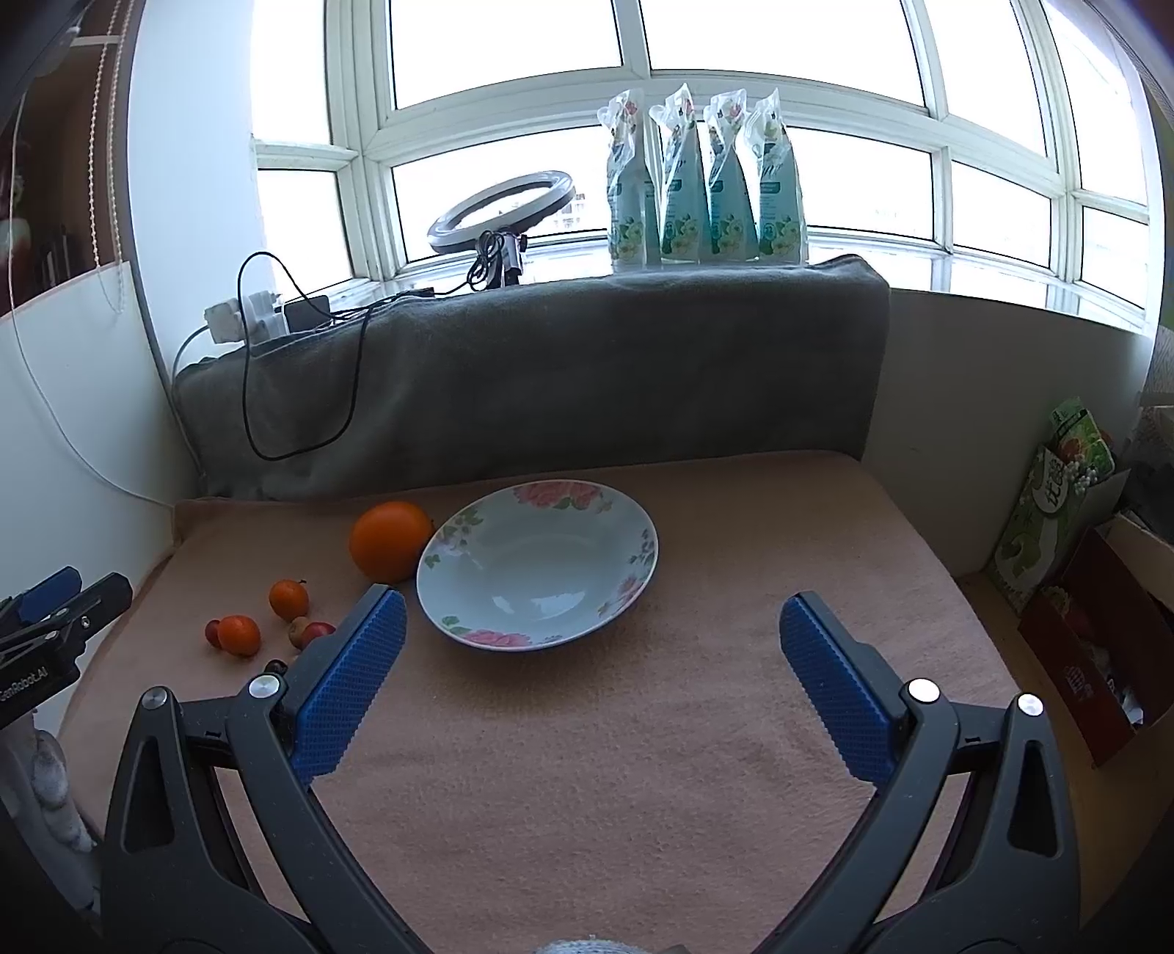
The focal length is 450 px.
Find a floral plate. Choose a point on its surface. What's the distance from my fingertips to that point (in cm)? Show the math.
Where the fingertips would meet: at (593, 588), depth ~ 12.9 cm
Floral plate: at (470, 624), depth ~ 28.3 cm
Ahead = object depth - fingertip depth = 28.3 - 12.9 = 15.4 cm
Right of the fingertips ~ -8.1 cm
Down from the fingertips ~ 7.2 cm
Total distance = sqrt(ahead**2 + right**2 + down**2) = sqrt(15.4**2 + (-8.1)**2 + 7.2**2) = 18.8 cm
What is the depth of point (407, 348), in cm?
36.8
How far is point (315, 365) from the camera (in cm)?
37.4
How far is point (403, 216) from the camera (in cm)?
101.5
